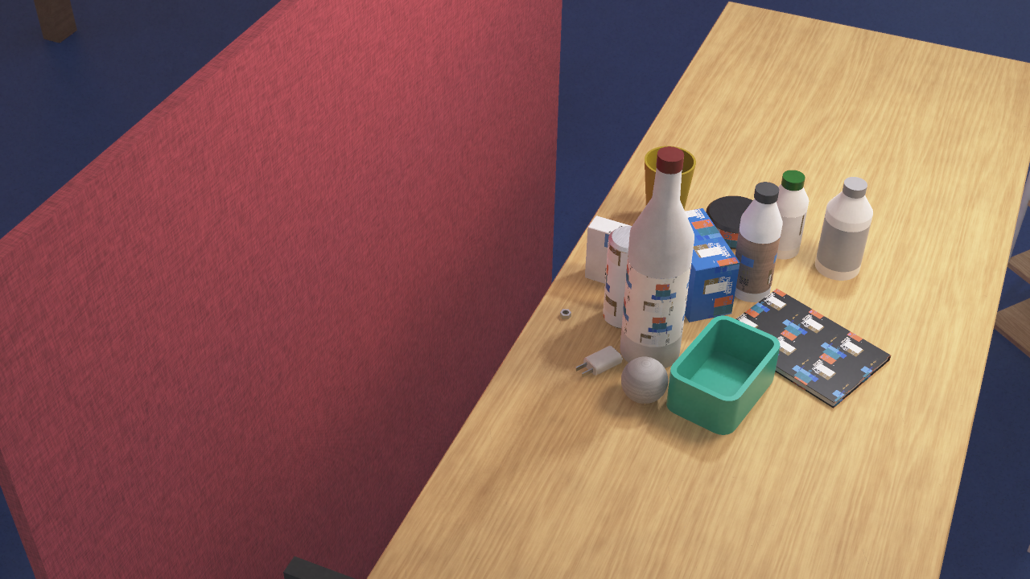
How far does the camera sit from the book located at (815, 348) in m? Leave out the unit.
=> 1.6
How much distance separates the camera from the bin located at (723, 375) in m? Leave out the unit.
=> 1.6
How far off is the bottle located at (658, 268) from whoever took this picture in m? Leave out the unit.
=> 1.5
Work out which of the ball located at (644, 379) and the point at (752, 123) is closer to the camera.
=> ball located at (644, 379)
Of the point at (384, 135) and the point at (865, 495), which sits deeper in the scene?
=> point at (384, 135)
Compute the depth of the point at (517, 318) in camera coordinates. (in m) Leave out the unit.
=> 2.8
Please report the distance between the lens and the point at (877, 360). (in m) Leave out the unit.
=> 1.6
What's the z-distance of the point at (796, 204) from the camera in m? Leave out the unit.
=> 1.7
